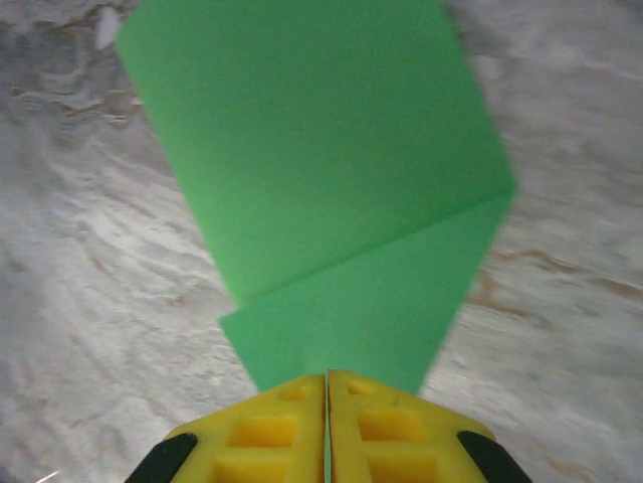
**Question:** Work out how far the paper at <322, 192> is from the camera's viewpoint. Answer in mm. Reply in plain English.
**Answer:** Close to 125 mm.

**Question:** Camera-to-spot at pixel <384, 297> range (mm)? Reply in plain English.
**Answer:** That's 122 mm.

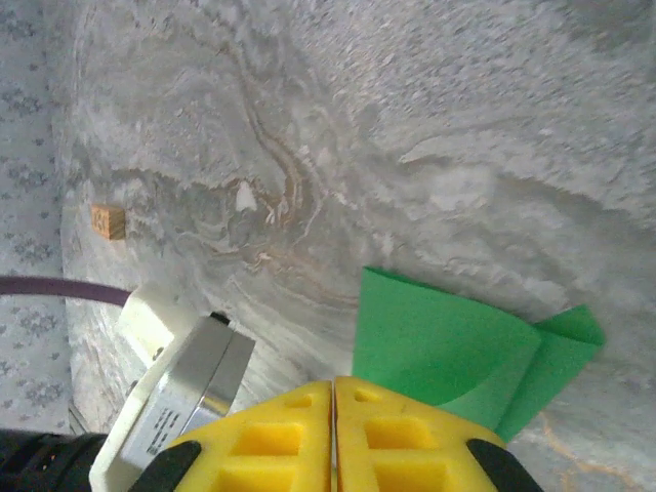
**Question:** Work out how far the spot at pixel <502, 397> is from the camera's viewpoint. Answer in mm. Reply in plain English.
**Answer:** Close to 126 mm.

**Question:** Camera-to-paper at <436, 349> range (mm)? Reply in plain English.
**Answer:** That's 144 mm.

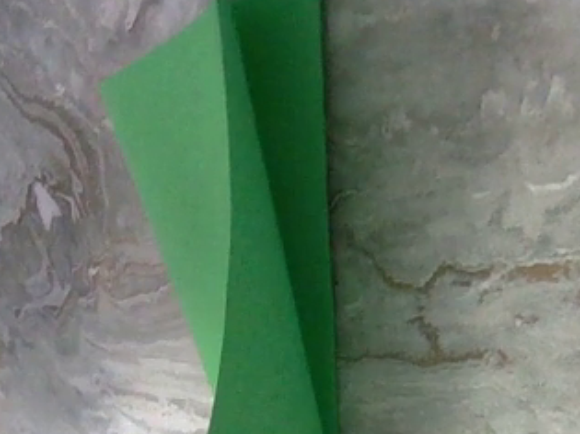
**Question:** Work out how far the spot at pixel <116, 227> is from the camera's viewpoint. Answer in mm. Reply in plain English.
**Answer:** Close to 241 mm.

**Question:** Camera-to-paper at <249, 282> range (mm)? Reply in plain English.
**Answer:** That's 140 mm.

